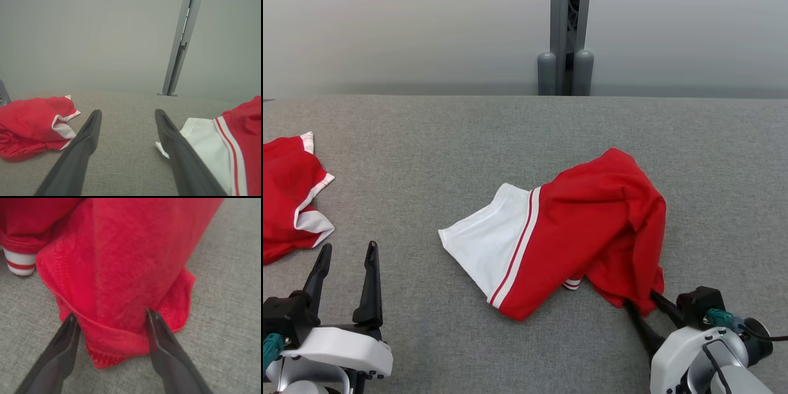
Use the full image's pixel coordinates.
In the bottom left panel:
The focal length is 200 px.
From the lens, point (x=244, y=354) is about ten centimetres away.
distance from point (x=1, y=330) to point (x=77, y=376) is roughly six centimetres
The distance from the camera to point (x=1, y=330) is twelve centimetres.
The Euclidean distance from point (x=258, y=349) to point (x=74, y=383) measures nine centimetres.
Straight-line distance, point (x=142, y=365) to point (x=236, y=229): twelve centimetres.
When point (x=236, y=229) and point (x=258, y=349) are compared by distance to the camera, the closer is point (x=258, y=349).
